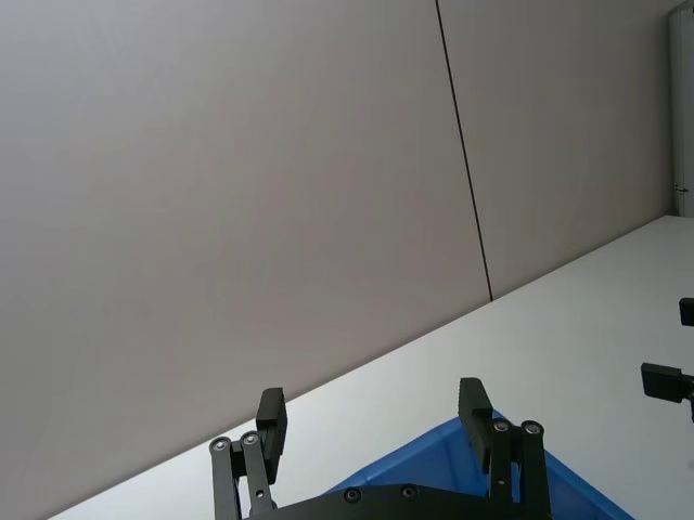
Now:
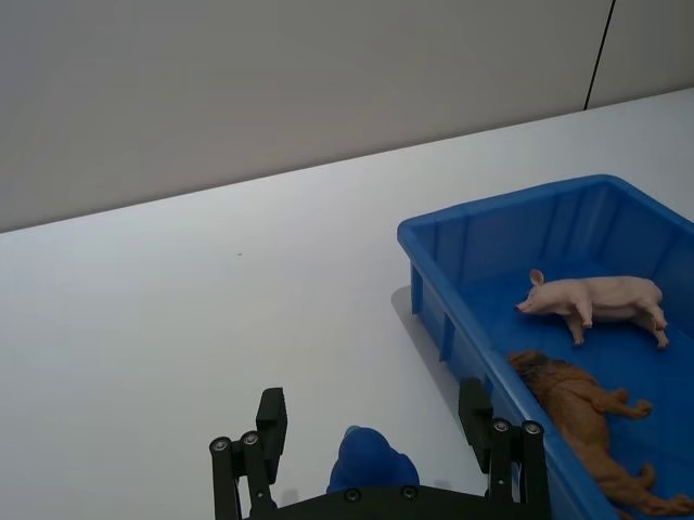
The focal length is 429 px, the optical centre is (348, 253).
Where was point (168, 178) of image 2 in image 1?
[125, 464]
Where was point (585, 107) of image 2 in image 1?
[491, 299]
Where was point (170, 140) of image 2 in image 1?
[124, 430]
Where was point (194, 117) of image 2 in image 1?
[143, 406]
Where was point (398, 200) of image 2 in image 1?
[332, 445]
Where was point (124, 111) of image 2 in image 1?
[79, 418]
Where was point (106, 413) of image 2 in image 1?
out of view
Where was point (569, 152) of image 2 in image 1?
[480, 353]
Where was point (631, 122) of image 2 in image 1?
[529, 308]
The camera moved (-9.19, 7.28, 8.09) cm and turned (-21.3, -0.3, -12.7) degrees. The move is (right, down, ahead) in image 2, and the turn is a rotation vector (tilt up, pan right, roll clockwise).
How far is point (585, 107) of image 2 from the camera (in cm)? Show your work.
Same point in image 1: (491, 299)
Lens distortion: small
Corrected for the turn = (491, 299) rotated by (21.3, 0.3, 12.7) degrees = (500, 170)
Parallax in x = 500 − 585 = -85 px
Pixels from centre = 500 − 348 = 152 px
Depth = (focal length × move right − pixels from centre × move ahead) / parallax = (429 × (-9.19) − 152 × 8.09) / (-85) = (-3942.51 − 1229.68) / (-85) = -5172.19 / (-85) = 60.8 cm
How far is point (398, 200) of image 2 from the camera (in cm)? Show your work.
Same point in image 1: (332, 445)
Lens distortion: small
Corrected for the turn = (332, 445) rotated by (21.3, 0.3, 12.7) degrees = (314, 268)
Parallax in x = 314 − 398 = -84 px
Pixels from centre = 314 − 348 = -34 px
Depth = (focal length × move right − pixels from centre × move ahead) / parallax = (429 × (-9.19) − (-34) × 8.09) / (-84) = (-3942.51 − (-275.06)) / (-84) = -3667.45 / (-84) = 43.7 cm
